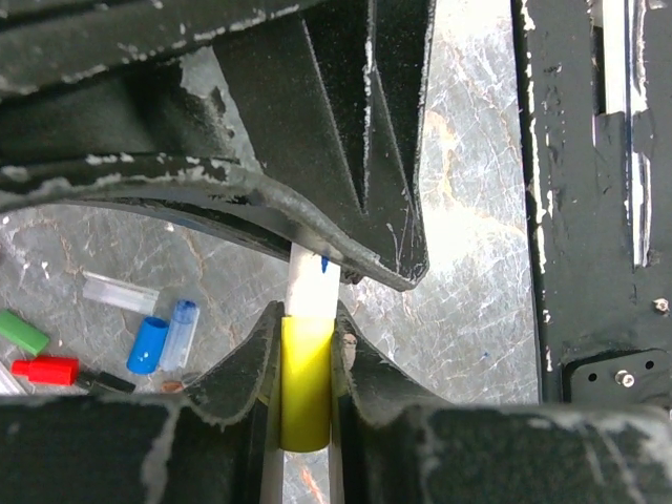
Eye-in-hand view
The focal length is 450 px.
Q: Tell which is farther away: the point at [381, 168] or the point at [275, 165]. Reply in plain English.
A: The point at [381, 168], I'd say.
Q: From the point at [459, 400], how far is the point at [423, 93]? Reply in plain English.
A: approx 24.8 centimeters
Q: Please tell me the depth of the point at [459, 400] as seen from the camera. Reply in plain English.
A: Looks like 30.4 centimeters.
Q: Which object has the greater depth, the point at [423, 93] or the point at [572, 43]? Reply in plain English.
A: The point at [572, 43] is further away.
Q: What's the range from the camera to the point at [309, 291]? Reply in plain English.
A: Close to 10.6 centimeters.
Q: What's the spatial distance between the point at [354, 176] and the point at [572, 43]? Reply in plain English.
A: Just about 24.1 centimeters.
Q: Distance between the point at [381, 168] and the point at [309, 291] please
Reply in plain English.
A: 3.3 centimeters or so.
